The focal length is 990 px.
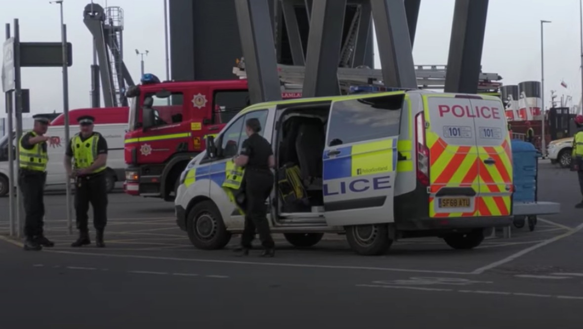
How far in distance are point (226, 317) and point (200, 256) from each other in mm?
5246

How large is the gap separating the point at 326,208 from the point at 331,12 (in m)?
5.26

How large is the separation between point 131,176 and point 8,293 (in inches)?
496

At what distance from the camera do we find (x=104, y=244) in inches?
562

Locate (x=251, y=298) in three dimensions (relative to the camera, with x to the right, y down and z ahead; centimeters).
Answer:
(-34, 113, 840)

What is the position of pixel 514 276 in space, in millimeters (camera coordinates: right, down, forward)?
(2223, 1120, 9914)

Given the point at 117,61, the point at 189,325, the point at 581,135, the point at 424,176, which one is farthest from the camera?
the point at 117,61

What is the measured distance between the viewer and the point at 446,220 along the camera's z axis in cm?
1173

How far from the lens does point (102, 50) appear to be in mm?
53812

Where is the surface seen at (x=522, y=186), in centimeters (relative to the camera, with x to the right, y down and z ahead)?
(357, 35, 1534)

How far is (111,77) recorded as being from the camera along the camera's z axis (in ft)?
180

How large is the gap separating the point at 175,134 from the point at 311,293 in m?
12.9

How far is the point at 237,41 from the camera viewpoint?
34.2 metres

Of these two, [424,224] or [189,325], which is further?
[424,224]

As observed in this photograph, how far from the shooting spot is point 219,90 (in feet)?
69.8

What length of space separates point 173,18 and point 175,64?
160 centimetres

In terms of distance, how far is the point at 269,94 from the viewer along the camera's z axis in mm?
17266

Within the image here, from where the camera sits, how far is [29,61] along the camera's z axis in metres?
16.3

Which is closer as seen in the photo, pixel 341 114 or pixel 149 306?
pixel 149 306

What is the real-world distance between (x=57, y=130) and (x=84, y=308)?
73.5 feet

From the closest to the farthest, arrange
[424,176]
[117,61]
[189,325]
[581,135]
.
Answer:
[189,325]
[424,176]
[581,135]
[117,61]

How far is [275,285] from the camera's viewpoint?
364 inches
